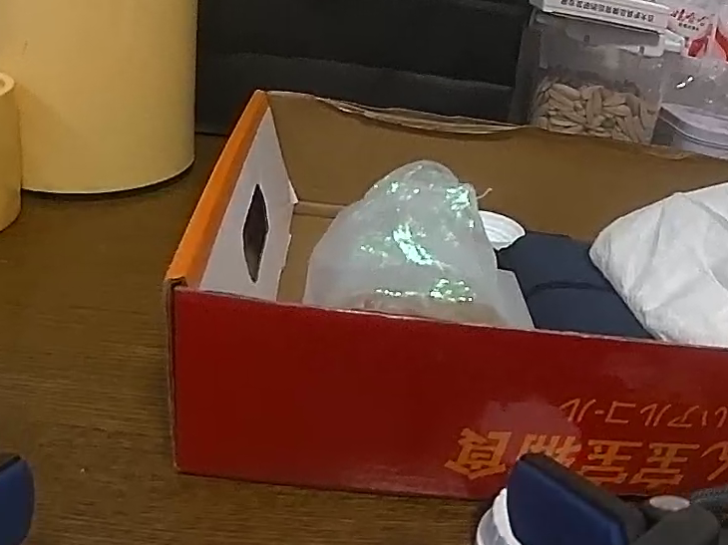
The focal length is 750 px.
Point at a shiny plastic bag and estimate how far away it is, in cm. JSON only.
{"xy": [412, 247], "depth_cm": 20.4}
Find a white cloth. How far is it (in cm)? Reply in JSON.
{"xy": [711, 265], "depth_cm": 25.6}
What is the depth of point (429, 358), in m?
0.203
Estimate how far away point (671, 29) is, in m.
0.546
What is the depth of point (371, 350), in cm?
20.4
